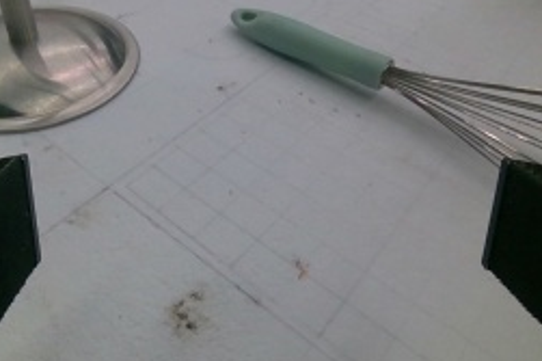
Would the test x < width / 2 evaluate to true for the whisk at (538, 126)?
No.
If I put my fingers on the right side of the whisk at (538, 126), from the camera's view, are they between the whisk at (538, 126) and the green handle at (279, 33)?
No.
